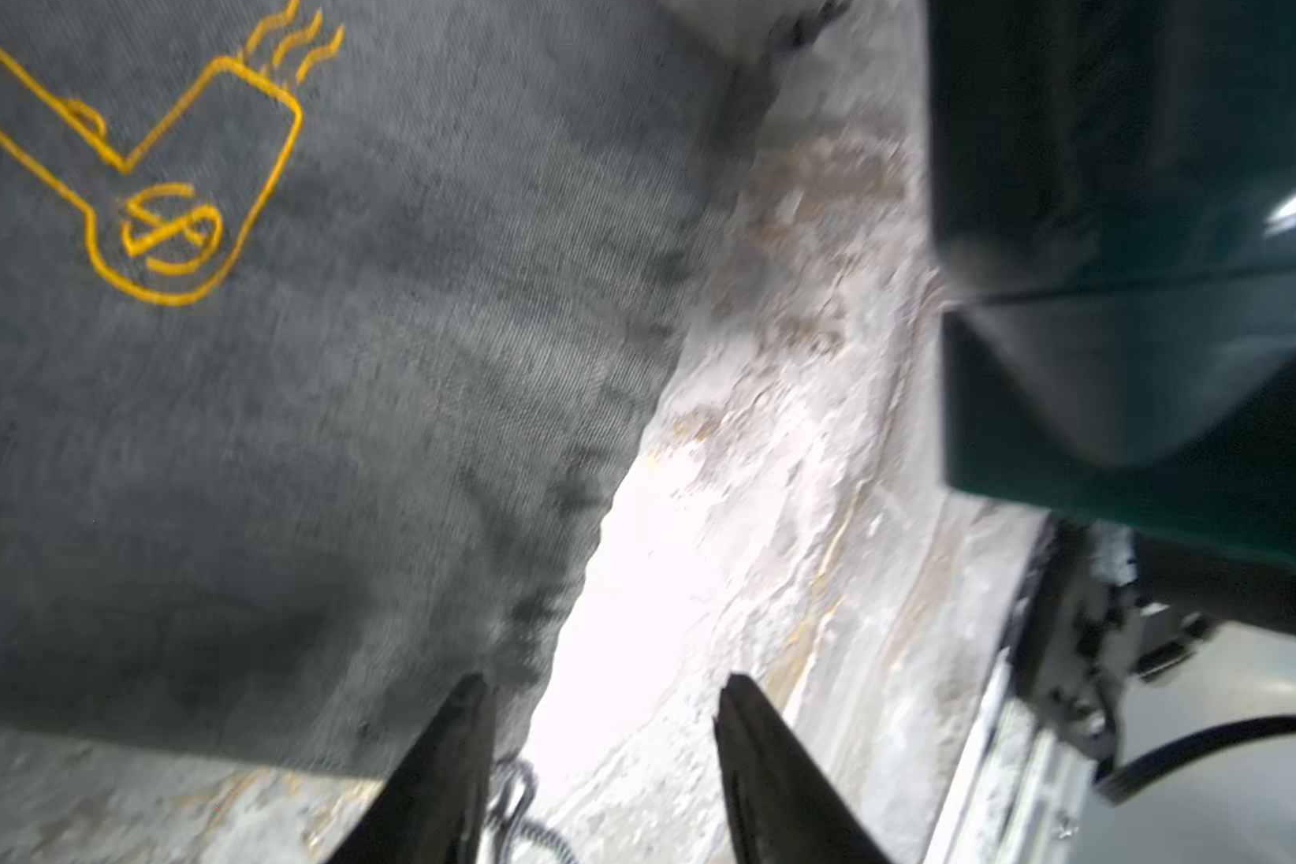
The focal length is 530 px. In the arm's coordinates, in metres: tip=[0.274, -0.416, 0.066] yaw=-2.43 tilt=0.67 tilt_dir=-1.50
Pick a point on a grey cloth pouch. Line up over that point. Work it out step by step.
Grey cloth pouch: pixel (284, 263)
Going straight down, the gripper lands at: (530, 623)
Gap right in the image: about -0.059 m
Gap up in the image: about 0.082 m
Image right, in the arm's axes = (cos(yaw), sin(yaw)) = (cos(-2.43), sin(-2.43)) = (-0.757, -0.653)
Image up, in the arm's axes = (-sin(yaw), cos(yaw)) = (0.653, -0.757)
Move = gap right * image right + gap up * image up = -0.059 * (-0.757, -0.653) + 0.082 * (0.653, -0.757) = (0.098, -0.024) m
Goal = tip + move = (0.274, -0.416) + (0.098, -0.024) = (0.372, -0.440) m
Distance to move = sqrt(0.098^2 + (-0.024)^2) = 0.101 m
Lined up before the move (within 0.02 m)? 0.101 >= 0.02, so no
